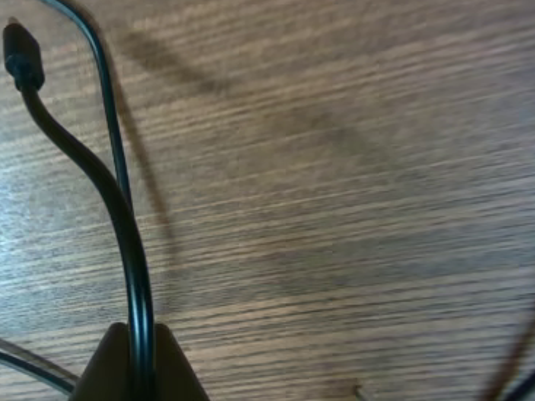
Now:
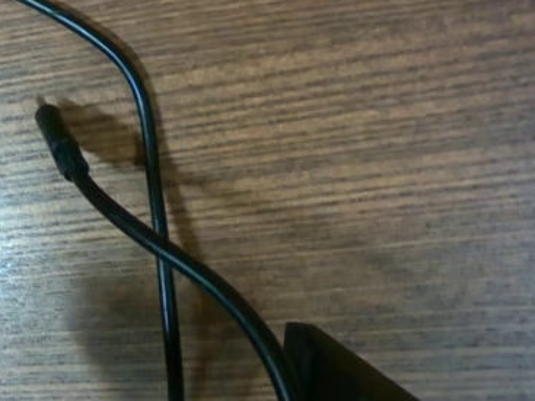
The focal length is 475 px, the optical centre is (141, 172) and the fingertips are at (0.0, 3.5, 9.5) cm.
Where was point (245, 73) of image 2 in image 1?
[172, 20]
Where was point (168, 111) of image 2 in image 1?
[117, 55]
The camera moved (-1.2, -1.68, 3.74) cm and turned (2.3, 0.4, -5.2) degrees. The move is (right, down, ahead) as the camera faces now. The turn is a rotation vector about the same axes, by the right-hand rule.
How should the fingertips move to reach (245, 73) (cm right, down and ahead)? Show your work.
In image 1: (172, 20)
Lens distortion: small
Corrected for the turn = (172, 20) rotated by (-2.3, -0.4, 5.2) degrees = (181, 44)
Disparity in x = 181 - 245 = -64 px
Pixels from centre = 181 - 141 = 40 px
Depth = (focal length * move right - pixels from centre * move ahead) / disparity = (475 * (-1.2) - 40 * 3.74) / (-64) = (-570 - 149.6) / (-64) = -719.6 / (-64) = 11.2 cm
Right of the camera = (x - centre x) * depth / focal length = (245 - 141) * 11.2 / 475 = 2.5 cm
Down from the camera = (y - centre y) * depth / focal length = (73 - 172) * 11.2 / 475 = -2.3 cm
From the fingertips = (right, down, depth) - fingertips = (2.5, -2.3, 11.2) - (0.0, 3.5, 9.5) = (2.5, -5.8, 1.7) cm
Would the fingertips close on that exact spot? no
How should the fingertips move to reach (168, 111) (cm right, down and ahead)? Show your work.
In image 1: (117, 55)
Lens distortion: small
Corrected for the turn = (117, 55) rotated by (-2.3, -0.4, 5.2) degrees = (124, 73)
Disparity in x = 124 - 168 = -44 px
Pixels from centre = 124 - 141 = -17 px
Depth = (focal length * move right - pixels from centre * move ahead) / disparity = (475 * (-1.2) - (-17) * 3.74) / (-44) = (-570 - (-63.58)) / (-44) = -506.42 / (-44) = 11.5 cm
Right of the camera = (x - centre x) * depth / focal length = (168 - 141) * 11.5 / 475 = 0.7 cm
Down from the camera = (y - centre y) * depth / focal length = (111 - 172) * 11.5 / 475 = -1.5 cm
From the fingertips = (right, down, depth) - fingertips = (0.7, -1.5, 11.5) - (0.0, 3.5, 9.5) = (0.7, -5.0, 2.0) cm
Would the fingertips close on that exact spot? no
